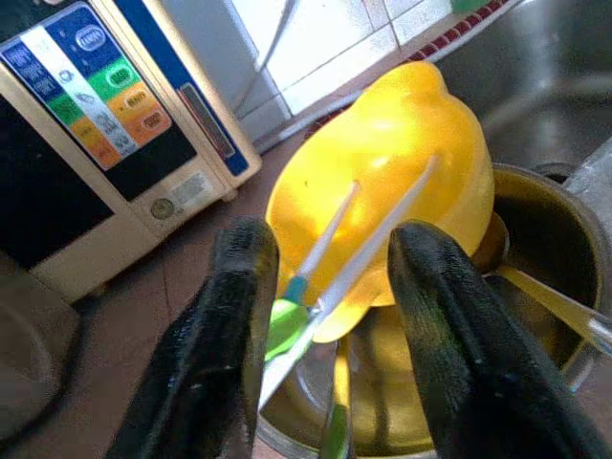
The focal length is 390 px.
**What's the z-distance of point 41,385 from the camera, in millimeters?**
250mm

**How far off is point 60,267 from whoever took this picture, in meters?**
0.318m

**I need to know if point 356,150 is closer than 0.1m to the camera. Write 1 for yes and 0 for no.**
0

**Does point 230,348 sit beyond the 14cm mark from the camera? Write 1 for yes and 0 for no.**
0

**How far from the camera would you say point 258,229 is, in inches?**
3.8in

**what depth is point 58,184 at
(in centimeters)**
29.7cm

